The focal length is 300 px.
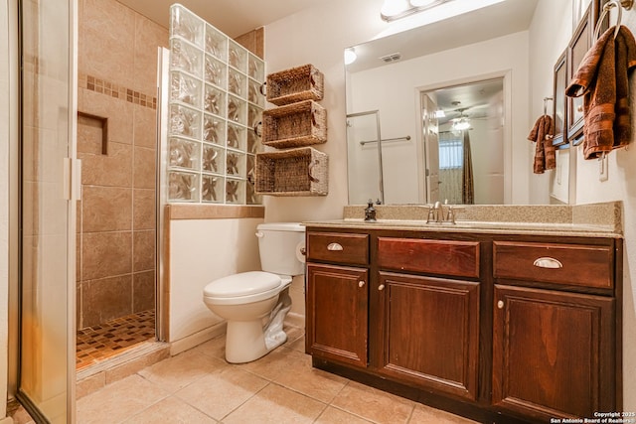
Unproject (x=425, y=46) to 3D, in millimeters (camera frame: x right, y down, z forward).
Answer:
(654, -1007, 1804)

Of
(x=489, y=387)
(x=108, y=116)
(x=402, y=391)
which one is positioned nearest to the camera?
(x=489, y=387)

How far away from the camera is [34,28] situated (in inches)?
47.4

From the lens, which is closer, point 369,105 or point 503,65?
point 503,65

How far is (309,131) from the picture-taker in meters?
2.16

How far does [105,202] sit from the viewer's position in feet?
7.32

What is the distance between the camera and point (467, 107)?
169 centimetres

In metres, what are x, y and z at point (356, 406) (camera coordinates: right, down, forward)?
(0.17, 0.88, 1.35)

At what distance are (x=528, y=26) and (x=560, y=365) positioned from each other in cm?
161

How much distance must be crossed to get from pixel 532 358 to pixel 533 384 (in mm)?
92

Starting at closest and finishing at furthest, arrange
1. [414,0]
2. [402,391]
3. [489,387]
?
[489,387], [402,391], [414,0]

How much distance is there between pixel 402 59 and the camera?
1.87 meters

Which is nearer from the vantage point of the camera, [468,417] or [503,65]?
[468,417]

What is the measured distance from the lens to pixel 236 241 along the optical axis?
2.20 metres

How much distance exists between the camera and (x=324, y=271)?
5.10 ft

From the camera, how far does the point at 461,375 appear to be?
1204 mm

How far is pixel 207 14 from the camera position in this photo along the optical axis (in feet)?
7.72

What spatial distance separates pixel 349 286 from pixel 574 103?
1.22 metres

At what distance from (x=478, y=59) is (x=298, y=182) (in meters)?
1.34

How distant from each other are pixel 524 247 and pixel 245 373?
147 centimetres

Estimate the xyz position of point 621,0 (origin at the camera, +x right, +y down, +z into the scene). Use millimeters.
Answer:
(841, -586, 824)

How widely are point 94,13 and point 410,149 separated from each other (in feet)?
7.96

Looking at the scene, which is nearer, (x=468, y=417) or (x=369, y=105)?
(x=468, y=417)
